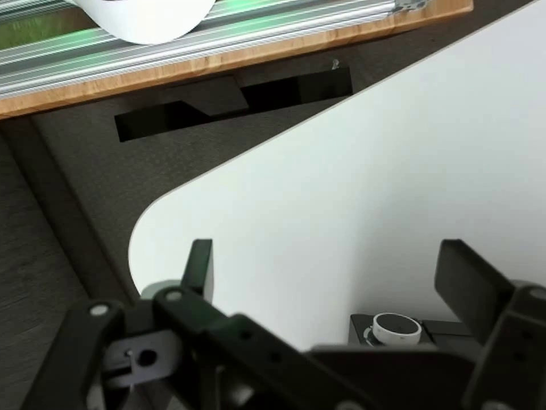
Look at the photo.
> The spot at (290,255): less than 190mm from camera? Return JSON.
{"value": false}
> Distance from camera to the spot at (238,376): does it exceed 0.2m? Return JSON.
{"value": false}
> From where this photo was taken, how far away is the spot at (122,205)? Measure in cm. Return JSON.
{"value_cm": 123}
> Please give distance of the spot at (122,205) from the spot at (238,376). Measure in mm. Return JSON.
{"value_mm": 1229}
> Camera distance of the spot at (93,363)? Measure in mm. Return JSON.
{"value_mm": 87}
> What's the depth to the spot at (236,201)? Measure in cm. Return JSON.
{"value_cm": 45}
